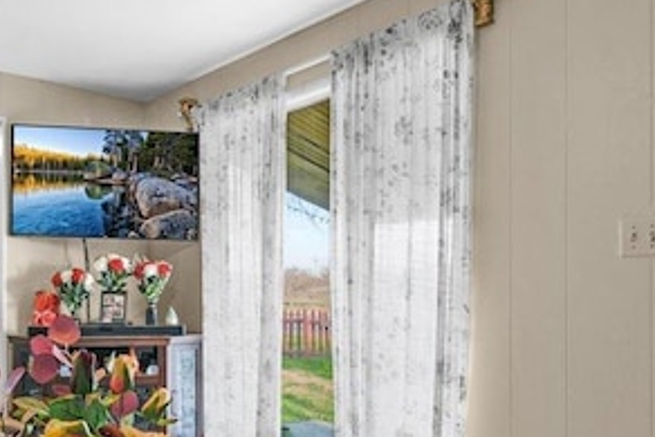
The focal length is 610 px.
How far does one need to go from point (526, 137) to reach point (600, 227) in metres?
0.40

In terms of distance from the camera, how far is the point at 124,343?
126 inches

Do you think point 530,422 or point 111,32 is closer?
point 530,422

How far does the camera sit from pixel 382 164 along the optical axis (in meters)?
2.74

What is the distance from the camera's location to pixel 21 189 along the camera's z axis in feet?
10.9

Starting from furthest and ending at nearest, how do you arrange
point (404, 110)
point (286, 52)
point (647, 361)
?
point (286, 52), point (404, 110), point (647, 361)

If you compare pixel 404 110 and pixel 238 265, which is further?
pixel 238 265

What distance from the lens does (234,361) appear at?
10.9ft

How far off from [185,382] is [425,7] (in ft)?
7.49

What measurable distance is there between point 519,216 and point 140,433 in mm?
1861

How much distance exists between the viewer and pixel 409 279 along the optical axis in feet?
8.56

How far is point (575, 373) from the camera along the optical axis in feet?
7.40

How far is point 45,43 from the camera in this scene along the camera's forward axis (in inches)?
122

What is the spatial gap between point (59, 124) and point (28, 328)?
1306mm

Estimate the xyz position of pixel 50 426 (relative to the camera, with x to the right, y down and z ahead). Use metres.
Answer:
(-0.39, 0.29, 0.77)

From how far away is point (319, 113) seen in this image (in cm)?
350

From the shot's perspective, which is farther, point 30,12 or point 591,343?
point 30,12

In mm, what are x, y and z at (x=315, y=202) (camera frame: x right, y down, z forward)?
(-100, -79, 3469)

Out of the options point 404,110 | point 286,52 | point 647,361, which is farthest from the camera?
point 286,52

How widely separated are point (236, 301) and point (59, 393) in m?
2.49

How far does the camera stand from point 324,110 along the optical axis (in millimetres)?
3476

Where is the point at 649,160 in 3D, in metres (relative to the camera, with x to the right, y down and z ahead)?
(0.94, -0.16, 2.19)

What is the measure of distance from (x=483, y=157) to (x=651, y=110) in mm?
530
